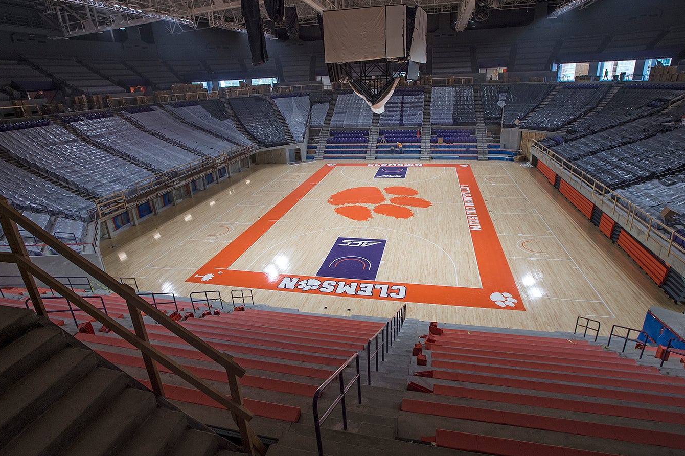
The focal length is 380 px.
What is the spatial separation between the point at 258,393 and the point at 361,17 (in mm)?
10477

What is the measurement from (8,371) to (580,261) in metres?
12.9

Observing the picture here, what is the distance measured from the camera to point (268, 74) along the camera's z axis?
36083 mm

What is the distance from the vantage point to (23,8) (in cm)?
2452

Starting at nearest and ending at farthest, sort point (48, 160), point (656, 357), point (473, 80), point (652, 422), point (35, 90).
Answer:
point (652, 422) < point (656, 357) < point (48, 160) < point (35, 90) < point (473, 80)

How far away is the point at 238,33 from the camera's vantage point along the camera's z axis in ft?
116

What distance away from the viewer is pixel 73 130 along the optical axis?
18037 millimetres

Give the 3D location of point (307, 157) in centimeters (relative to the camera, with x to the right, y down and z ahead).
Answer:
(-245, -502, 2699)

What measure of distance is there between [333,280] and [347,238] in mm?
2945

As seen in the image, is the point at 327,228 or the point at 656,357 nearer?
the point at 656,357

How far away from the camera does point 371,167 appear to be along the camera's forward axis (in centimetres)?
2369

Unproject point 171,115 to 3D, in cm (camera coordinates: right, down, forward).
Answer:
(-1099, -723, 2434)

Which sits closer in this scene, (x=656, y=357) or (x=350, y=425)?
(x=350, y=425)

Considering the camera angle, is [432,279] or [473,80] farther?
[473,80]

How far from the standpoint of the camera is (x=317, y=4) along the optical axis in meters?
18.5

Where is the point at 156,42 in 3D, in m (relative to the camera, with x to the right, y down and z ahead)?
(-16.64, -16.63, 33.81)

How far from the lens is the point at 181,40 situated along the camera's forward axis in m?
34.7

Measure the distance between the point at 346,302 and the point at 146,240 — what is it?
8.60m

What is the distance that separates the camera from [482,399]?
3.74m

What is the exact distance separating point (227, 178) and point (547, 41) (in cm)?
2748

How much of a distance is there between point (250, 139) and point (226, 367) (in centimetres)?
2530

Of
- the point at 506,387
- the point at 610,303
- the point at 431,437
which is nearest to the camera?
the point at 431,437

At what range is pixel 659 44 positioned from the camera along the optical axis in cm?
2579
